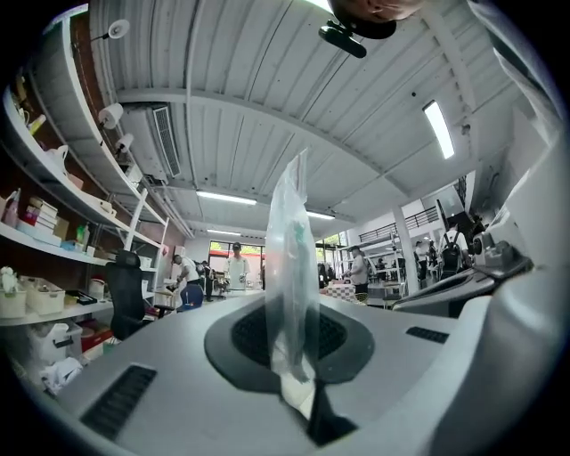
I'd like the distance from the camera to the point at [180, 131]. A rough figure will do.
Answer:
141 centimetres
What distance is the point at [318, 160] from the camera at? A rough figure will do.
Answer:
214 centimetres
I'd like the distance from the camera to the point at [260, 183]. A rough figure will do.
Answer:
271 centimetres
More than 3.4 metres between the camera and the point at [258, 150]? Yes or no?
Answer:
No
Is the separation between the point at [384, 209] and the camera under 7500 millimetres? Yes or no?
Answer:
Yes
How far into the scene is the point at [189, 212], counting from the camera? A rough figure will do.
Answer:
376 centimetres
